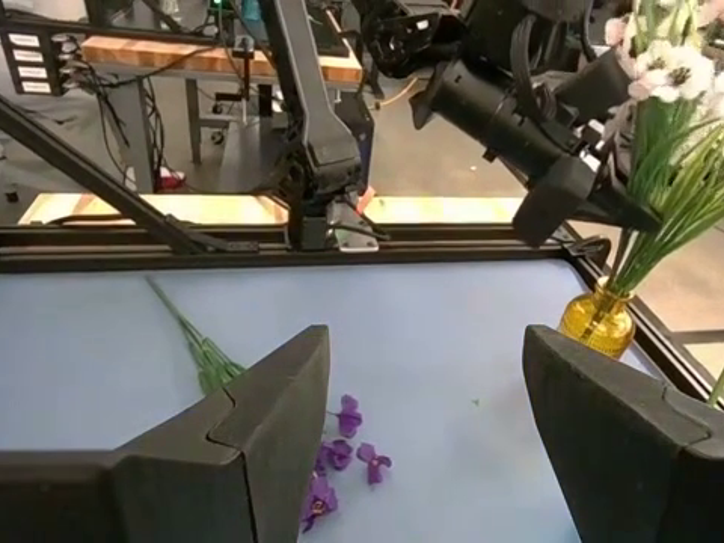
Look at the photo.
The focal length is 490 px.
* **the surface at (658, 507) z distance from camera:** 6.2 centimetres
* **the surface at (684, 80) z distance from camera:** 28.3 centimetres
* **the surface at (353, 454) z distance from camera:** 41.1 centimetres
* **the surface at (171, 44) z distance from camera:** 142.5 centimetres
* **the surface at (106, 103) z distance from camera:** 154.5 centimetres
